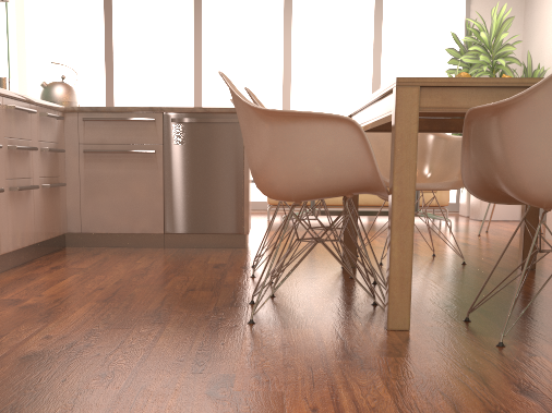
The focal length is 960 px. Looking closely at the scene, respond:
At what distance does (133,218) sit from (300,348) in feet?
11.9

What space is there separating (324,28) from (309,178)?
8.30 metres

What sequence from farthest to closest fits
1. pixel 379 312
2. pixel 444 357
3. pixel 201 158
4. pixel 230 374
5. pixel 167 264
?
pixel 201 158 > pixel 167 264 > pixel 379 312 > pixel 444 357 > pixel 230 374

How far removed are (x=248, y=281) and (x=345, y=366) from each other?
6.41ft

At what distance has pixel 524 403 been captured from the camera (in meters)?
2.20

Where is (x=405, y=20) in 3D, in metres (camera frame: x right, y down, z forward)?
(1.45, -2.06, 11.39)

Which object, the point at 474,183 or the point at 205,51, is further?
the point at 205,51

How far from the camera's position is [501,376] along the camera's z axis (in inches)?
98.1

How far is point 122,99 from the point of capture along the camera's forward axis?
11.4 m

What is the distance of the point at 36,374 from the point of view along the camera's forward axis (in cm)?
244

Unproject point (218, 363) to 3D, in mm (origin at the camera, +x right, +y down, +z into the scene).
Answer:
(-157, 428, 2609)

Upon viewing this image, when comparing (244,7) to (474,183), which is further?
(244,7)

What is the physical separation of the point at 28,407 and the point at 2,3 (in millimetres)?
9977

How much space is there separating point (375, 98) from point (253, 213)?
7461mm

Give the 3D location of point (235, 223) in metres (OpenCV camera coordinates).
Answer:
(-0.27, 0.12, 6.33)

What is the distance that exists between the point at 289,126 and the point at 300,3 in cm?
836

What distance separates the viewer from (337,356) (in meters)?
2.73

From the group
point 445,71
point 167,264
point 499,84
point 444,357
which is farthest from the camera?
point 445,71

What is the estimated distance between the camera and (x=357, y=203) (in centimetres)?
517

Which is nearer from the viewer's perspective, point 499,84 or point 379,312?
point 499,84

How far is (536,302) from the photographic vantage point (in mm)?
3917

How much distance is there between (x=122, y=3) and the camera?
37.3ft

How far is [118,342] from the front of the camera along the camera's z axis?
290cm
